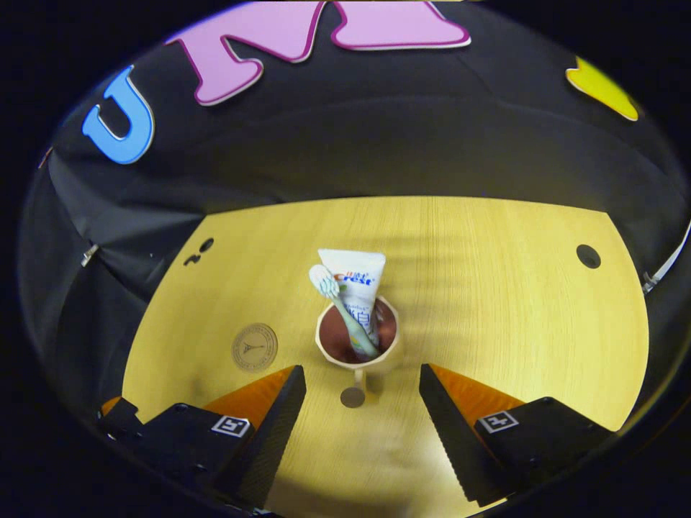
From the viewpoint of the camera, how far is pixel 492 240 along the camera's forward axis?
1.028 ft

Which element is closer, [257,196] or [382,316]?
[382,316]

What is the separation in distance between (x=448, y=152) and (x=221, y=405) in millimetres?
391

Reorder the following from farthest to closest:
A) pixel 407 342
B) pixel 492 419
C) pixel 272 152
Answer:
pixel 272 152, pixel 407 342, pixel 492 419

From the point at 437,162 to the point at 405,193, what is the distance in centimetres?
11.5

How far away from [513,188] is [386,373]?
1.270 feet

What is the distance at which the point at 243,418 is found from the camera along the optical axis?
7.0 cm

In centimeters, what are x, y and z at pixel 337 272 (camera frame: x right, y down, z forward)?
(-0.6, 1.2, 17.8)

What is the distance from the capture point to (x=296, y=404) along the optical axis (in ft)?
0.357

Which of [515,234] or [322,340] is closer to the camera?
[322,340]

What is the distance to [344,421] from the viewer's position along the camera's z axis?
21.1 cm

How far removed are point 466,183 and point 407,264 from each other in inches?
7.63

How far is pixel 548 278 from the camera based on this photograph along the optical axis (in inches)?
9.39

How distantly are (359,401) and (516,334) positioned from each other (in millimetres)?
212

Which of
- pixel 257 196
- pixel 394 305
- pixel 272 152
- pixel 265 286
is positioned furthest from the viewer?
pixel 257 196

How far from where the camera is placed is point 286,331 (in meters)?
0.319

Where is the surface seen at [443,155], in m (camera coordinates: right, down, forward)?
(0.143, -0.177, 0.291)

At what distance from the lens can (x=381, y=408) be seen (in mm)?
212

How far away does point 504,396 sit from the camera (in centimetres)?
7.3

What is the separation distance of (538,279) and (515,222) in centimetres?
13.2

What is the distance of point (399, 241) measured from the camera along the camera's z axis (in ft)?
1.214

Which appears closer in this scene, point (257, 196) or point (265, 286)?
point (265, 286)

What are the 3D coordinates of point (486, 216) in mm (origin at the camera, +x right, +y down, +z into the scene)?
(246, -88, 346)
